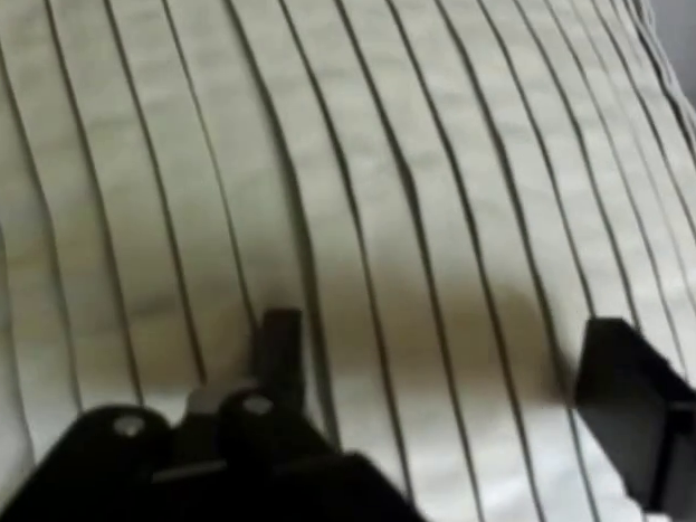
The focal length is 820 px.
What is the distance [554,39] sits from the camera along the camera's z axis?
0.238m

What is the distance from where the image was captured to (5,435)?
0.176 m

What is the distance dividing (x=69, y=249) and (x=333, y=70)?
0.076 metres

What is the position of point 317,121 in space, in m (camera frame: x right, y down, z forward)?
(-0.007, -0.033, 0.195)

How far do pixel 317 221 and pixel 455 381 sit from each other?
48 millimetres

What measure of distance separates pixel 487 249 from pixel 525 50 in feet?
0.211

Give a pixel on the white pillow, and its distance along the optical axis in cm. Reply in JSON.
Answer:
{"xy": [296, 127], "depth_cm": 19.3}

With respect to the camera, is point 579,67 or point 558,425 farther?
point 579,67

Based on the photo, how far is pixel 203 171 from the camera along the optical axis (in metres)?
0.187

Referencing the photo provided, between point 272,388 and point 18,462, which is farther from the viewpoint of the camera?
point 18,462

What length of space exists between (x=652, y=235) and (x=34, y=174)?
159 millimetres

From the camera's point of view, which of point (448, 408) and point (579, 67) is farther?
point (579, 67)

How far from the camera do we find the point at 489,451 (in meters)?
0.185

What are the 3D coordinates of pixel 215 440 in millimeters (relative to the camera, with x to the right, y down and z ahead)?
(-20, 27, 120)

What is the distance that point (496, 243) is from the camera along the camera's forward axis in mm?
199

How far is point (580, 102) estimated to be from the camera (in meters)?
0.231

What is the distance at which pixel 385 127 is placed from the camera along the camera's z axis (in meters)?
0.201

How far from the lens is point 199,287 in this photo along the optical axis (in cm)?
18.0
